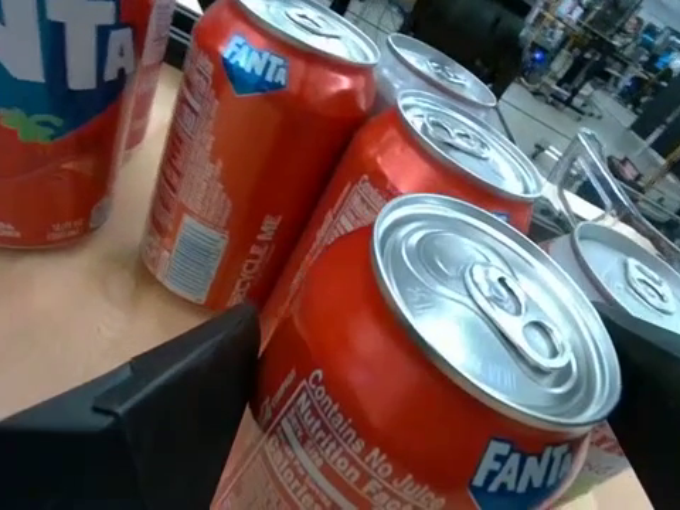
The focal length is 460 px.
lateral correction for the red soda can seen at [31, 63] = left
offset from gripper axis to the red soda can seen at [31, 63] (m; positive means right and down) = [-0.111, -0.060]
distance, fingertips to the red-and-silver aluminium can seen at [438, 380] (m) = 0.040
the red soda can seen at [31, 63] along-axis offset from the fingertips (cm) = 4.7
